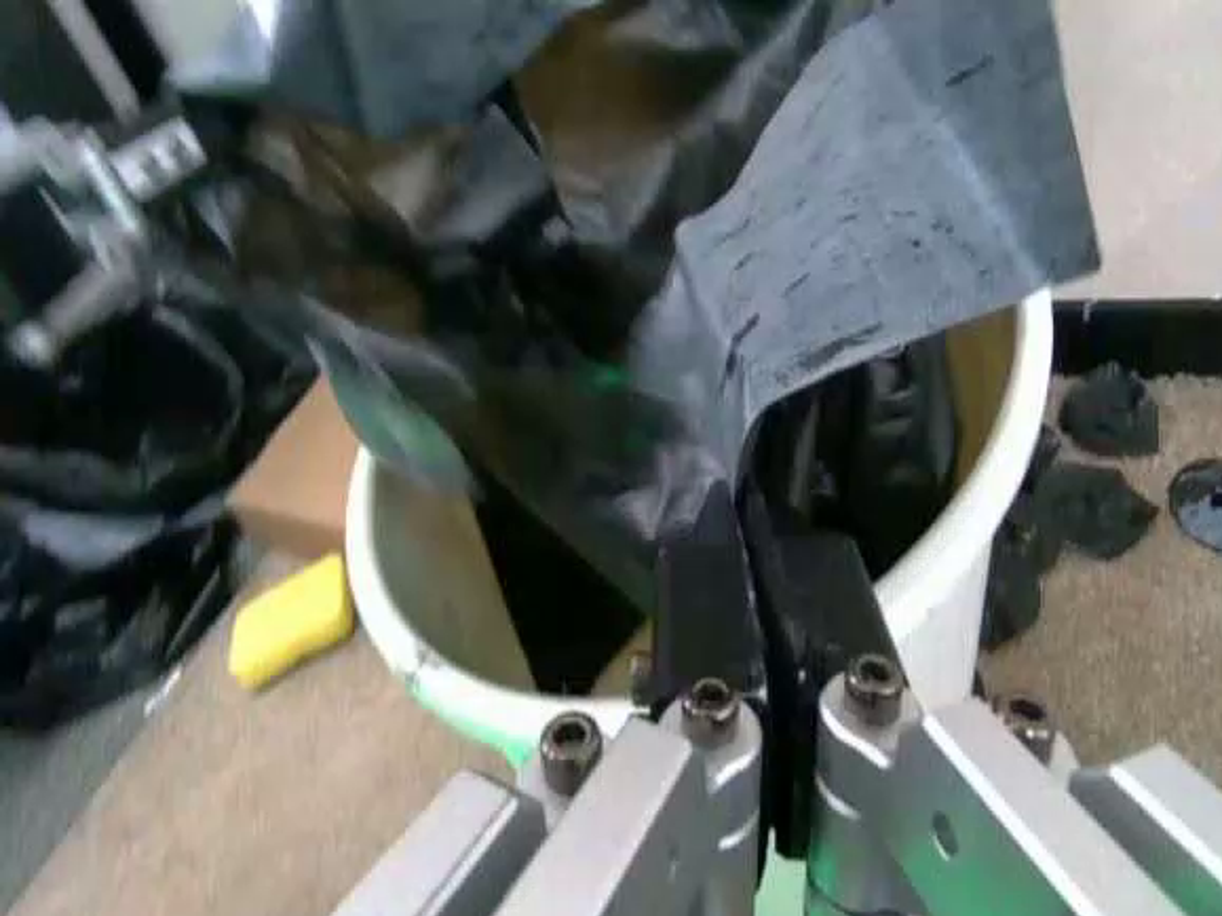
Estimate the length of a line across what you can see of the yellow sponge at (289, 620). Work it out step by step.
True span ≈ 7.2 cm
Endpoints: (271, 588), (310, 656)
Apparent span = √((310 − 271)² + (656 − 588)²) = 78 px
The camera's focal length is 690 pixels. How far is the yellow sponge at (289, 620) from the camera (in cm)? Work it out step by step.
Distance = focal length × true span ÷ apparent span = 690 × 7.2 ÷ 78 = 63.7 cm
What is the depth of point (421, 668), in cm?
18.9
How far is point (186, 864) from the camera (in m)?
0.55
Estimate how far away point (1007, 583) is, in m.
0.47
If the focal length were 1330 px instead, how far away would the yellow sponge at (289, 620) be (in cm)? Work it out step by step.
Distance = focal length × true span ÷ apparent span = 1330 × 7.2 ÷ 78 = 122.8 cm
